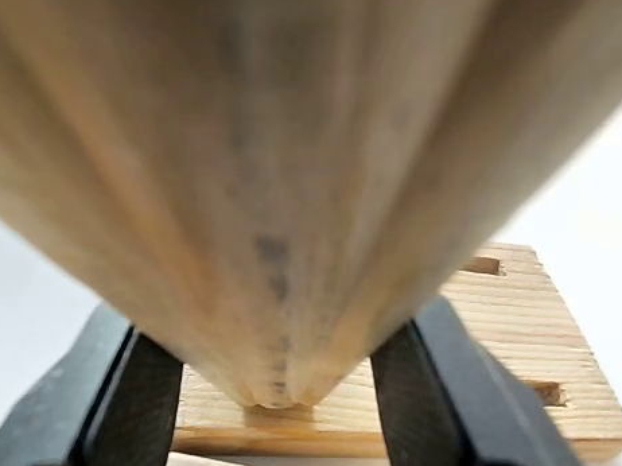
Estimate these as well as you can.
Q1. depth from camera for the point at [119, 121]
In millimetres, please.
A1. About 36 mm.

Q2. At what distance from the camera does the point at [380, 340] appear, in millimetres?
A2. About 75 mm.

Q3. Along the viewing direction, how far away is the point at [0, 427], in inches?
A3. About 2.1 in.

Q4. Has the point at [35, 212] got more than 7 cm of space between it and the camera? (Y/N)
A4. N.

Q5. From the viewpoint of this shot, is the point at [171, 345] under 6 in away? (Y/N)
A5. Y.

